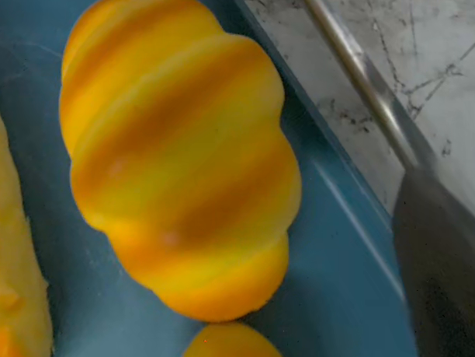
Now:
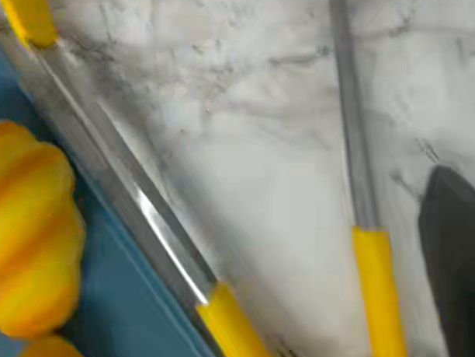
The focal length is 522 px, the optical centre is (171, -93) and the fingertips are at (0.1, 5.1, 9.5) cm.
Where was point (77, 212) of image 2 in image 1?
[288, 150]
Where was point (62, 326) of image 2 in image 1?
[255, 312]
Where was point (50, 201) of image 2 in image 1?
[253, 127]
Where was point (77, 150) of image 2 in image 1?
[287, 59]
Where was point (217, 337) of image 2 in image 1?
out of view
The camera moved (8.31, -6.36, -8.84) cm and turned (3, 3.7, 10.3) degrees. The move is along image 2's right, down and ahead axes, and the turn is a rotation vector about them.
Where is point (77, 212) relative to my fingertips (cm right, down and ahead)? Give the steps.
Match in image 1: (288, 150)
Lens distortion: small
Corrected for the turn = (288, 150) rotated by (-3, -3.7, -10.3) degrees = (300, 158)
Disparity in x = 300 − 77 = 223 px
Pixels from centre = 300 − 171 = 129 px
Depth = (focal length × move right − pixels from centre × move ahead) / disparity = (522 × 8.31 − 129 × (-8.84)) / 223 = (4337.82 − (-1140.36)) / 223 = 5478.18 / 223 = 24.6 cm
Right of the camera ≈ -4.4 cm
Down from the camera ≈ 13.4 cm
From the fingertips = (right, down, depth) − fingertips = (-4.4, 13.4, 24.6) − (0.1, 5.1, 9.5) = (-4.5, 8.3, 15.1) cm
Would the fingertips close on that exact spot? no
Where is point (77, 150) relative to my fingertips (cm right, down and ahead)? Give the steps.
Match in image 1: (287, 59)
Lens distortion: small
Corrected for the turn = (287, 59) rotated by (-3, -3.7, -10.3) degrees = (281, 66)
Disparity in x = 281 − 77 = 204 px
Pixels from centre = 281 − 171 = 110 px
Depth = (focal length × move right − pixels from centre × move ahead) / disparity = (522 × 8.31 − 110 × (-8.84)) / 204 = (4337.82 − (-972.4)) / 204 = 5310.22 / 204 = 26.0 cm
Right of the camera ≈ -4.7 cm
Down from the camera ≈ 11.3 cm
From the fingertips = (right, down, depth) − fingertips = (-4.7, 11.3, 26.0) − (0.1, 5.1, 9.5) = (-4.8, 6.2, 16.5) cm
Would the fingertips close on that exact spot? no
